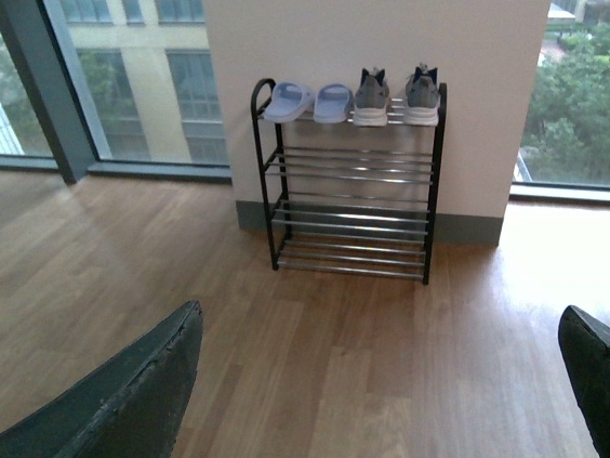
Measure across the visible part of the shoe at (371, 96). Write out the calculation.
Physical size ≈ 7.8 cm
Opposite edges: (356, 96), (388, 98)
Size in the image = √((388 − 356)² + (98 − 96)²) = 32 px
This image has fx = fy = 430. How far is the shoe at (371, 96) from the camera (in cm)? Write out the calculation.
Distance = focal length × physical size ÷ size in the image = 430 × 7.8 ÷ 32 = 104.8 cm
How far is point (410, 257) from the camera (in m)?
1.381
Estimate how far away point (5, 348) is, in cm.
119.3
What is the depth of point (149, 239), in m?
1.537
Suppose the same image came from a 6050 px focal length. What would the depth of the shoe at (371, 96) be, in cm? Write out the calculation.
Distance = focal length × physical size ÷ size in the image = 6050 × 7.8 ÷ 32 = 1474.7 cm
